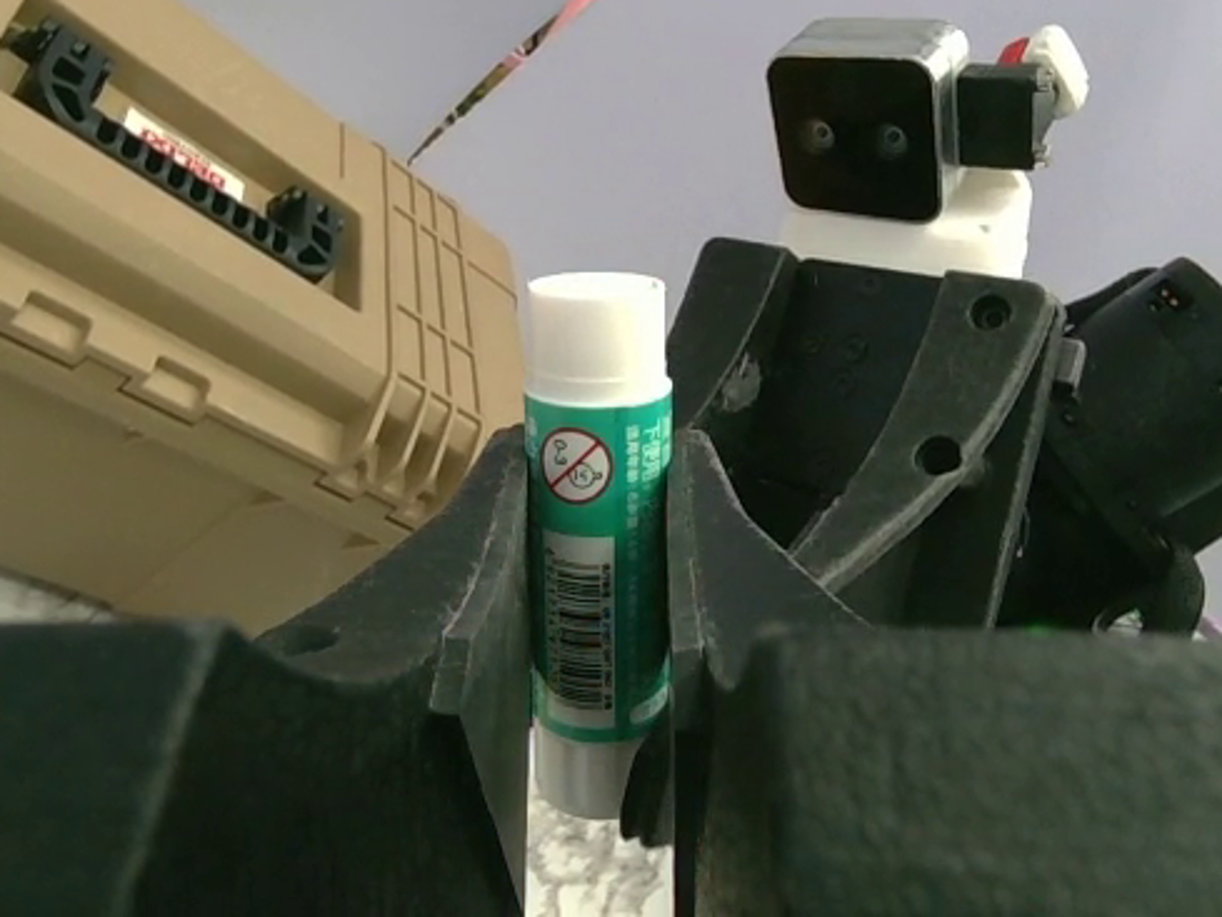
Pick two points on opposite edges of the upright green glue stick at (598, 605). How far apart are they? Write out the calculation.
True size ≈ 7.4 cm
Edge pixels: (598, 273), (598, 818)
Apparent size = 818 − 273 = 545 px
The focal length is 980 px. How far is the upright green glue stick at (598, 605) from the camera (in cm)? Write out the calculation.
Distance = focal length × true size / apparent size = 980 × 7.4 / 545 = 13.3 cm
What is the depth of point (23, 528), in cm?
43.7
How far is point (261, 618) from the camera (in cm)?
51.5
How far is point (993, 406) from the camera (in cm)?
18.0
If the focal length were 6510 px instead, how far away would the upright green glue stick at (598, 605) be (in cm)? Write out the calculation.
Distance = focal length × true size / apparent size = 6510 × 7.4 / 545 = 88.4 cm
